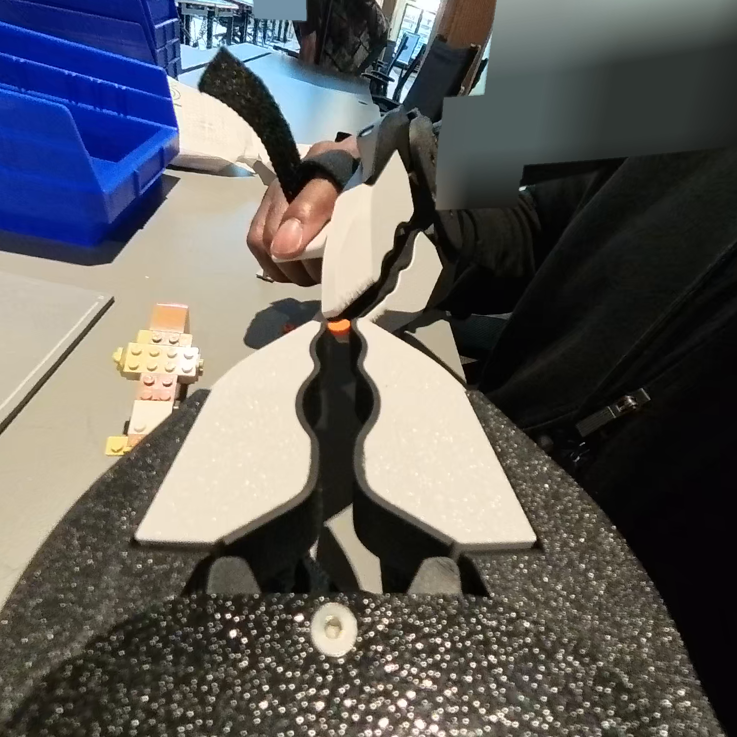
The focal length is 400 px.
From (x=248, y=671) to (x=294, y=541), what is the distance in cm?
2.7

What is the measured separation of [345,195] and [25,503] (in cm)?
18.7

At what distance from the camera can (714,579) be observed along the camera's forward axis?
17.8 cm

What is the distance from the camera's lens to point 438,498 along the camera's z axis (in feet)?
0.235

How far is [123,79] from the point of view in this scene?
37.8 centimetres

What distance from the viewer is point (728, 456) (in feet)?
0.588

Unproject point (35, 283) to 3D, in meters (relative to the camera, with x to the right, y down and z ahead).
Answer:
(-0.226, -0.058, 0.251)

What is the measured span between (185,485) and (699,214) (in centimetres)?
26.5

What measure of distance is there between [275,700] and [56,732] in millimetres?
22

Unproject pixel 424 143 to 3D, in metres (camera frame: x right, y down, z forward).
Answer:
(0.027, -0.115, 0.202)

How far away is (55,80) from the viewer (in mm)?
368

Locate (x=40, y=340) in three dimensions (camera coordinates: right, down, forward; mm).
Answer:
(-193, -17, 218)

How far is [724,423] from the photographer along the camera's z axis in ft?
0.598

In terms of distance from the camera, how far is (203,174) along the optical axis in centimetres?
47.4

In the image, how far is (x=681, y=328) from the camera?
0.671 feet

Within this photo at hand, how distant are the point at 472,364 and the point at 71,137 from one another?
360 mm

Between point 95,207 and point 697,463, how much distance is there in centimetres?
39.0

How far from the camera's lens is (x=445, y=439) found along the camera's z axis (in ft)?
0.274
